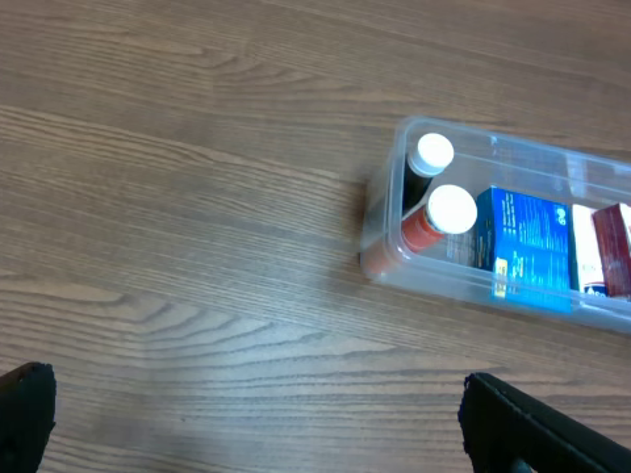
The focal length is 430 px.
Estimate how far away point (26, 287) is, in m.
0.37
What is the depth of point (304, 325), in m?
0.39
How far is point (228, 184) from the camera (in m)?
0.42
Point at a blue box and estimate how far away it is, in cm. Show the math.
Position in the image: (522, 221)
Edge pixels: (476, 249), (568, 249)
Size in the image = 568 − 476 = 92 px
Physical size ≈ 8.5 cm
Distance = focal length × physical size / size in the image = 430 × 8.5 / 92 = 39.7 cm
